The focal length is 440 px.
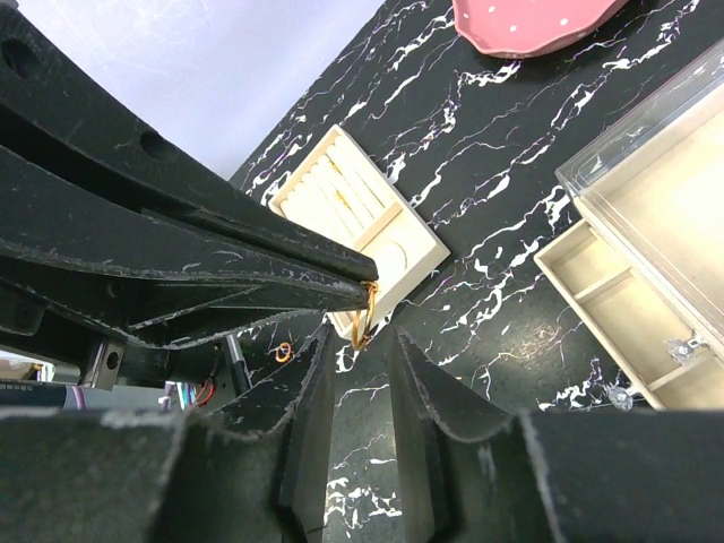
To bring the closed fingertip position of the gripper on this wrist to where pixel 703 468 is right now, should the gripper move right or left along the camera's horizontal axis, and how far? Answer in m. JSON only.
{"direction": "right", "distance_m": 0.026}

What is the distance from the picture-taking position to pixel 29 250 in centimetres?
9.1

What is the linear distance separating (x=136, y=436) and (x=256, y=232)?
3.96 inches

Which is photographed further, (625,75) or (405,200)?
(405,200)

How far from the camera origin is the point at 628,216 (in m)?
0.287

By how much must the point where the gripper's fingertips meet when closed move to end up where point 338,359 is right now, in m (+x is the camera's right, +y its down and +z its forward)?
(-0.027, 0.068, 0.318)

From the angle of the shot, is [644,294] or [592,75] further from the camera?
[592,75]

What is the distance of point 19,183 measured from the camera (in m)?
0.090

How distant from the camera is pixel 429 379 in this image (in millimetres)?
96

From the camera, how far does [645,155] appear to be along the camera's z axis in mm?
283

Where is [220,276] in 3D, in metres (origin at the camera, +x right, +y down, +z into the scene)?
(-0.040, 0.000, 0.120)

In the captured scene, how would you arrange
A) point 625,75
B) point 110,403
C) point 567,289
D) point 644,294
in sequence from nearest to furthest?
1. point 644,294
2. point 567,289
3. point 625,75
4. point 110,403

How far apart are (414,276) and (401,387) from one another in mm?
314

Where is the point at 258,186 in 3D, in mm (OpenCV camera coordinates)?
(-157, -131, 645)

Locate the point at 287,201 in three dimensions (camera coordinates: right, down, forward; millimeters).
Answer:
(-101, -96, 571)

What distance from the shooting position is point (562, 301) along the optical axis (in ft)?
1.144

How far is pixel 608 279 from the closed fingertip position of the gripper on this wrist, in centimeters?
23.6

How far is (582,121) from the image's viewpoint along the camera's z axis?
37.9 cm

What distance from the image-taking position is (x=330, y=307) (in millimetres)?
150

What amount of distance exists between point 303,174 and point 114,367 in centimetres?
44.1

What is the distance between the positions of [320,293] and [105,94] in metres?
0.078

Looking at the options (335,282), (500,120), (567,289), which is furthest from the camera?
(500,120)

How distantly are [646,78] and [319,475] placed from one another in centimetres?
40.4

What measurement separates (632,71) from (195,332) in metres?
0.399

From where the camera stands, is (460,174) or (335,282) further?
(460,174)

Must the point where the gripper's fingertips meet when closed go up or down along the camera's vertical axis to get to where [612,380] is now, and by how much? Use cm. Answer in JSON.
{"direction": "down", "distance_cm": 5.5}

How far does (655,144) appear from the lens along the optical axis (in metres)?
0.279
